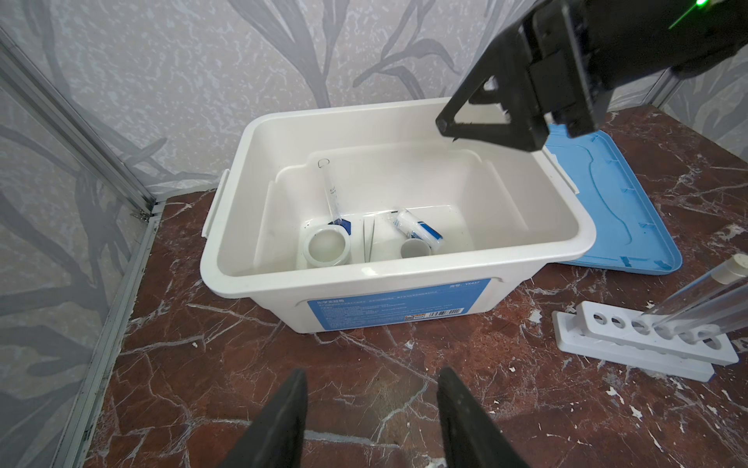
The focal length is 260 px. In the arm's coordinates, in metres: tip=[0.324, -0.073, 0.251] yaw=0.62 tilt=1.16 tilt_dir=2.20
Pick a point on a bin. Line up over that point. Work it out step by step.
Bin: pixel (404, 279)
Going straight down, the gripper lands at: (378, 440)
Error right in the picture: about 0.025 m
Error up in the picture: about 0.087 m
Picture right, in the arm's axes = (cos(yaw), sin(yaw)) = (cos(0.62), sin(0.62)) = (0.814, 0.581)
Picture up, in the arm's axes = (-sin(yaw), cos(yaw)) = (-0.581, 0.814)
Move = error right * picture right + error up * picture up = 0.025 * (0.814, 0.581) + 0.087 * (-0.581, 0.814) = (-0.030, 0.085) m
Target = tip + move = (0.324, -0.073) + (-0.030, 0.085) = (0.294, 0.012) m
Length of the move = sqrt((-0.030)^2 + 0.085^2) = 0.090 m
Already lined up (within 0.02 m)? 0.090 >= 0.02, so no
